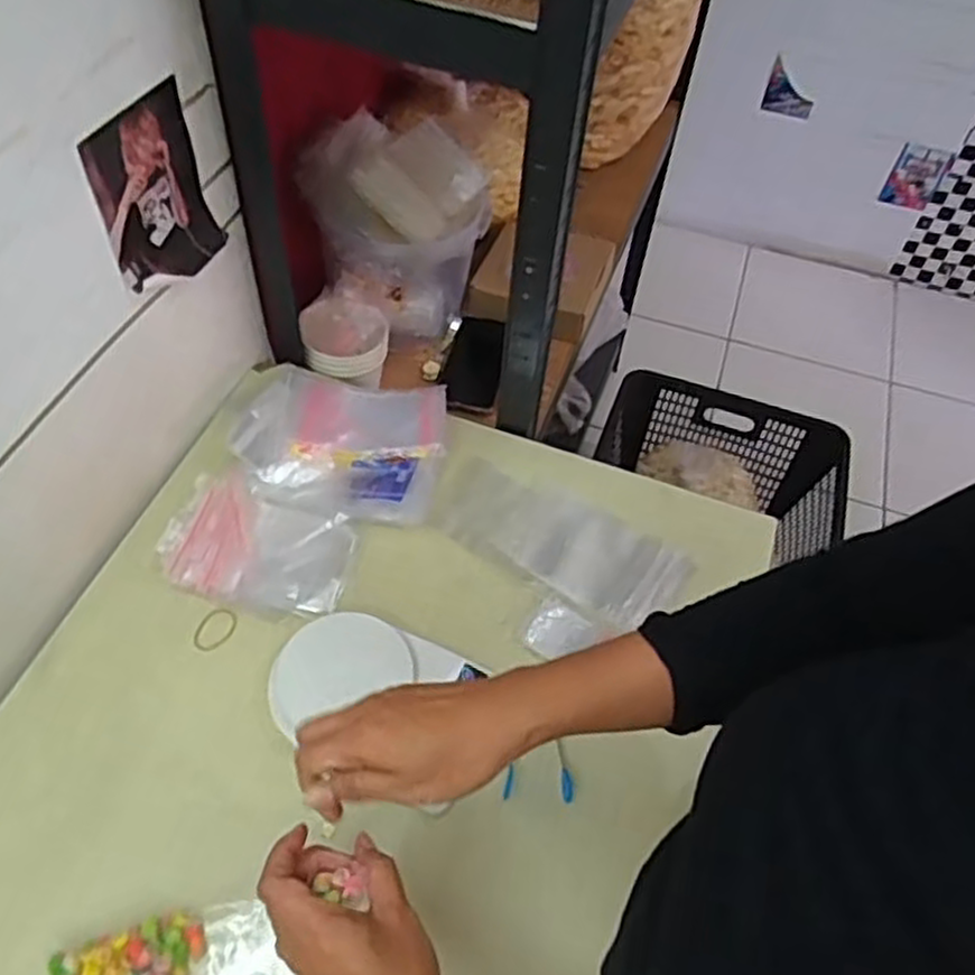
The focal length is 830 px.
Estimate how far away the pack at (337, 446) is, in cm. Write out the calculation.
Opposite edges: (234, 431), (442, 460)
Physical size ≈ 21.4 cm
Size in pixels = √((442 - 234)² + (460 - 431)²) = 210 px
Depth = focal length · physical size / size in pixels = 830 · 21.4 / 210 = 84.6 cm
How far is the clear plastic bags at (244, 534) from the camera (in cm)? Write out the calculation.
Opposite edges: (174, 517), (340, 594)
Physical size ≈ 17.3 cm
Size in pixels = √((340 - 174)² + (594 - 517)²) = 183 px
Depth = focal length · physical size / size in pixels = 830 · 17.3 / 183 = 78.5 cm
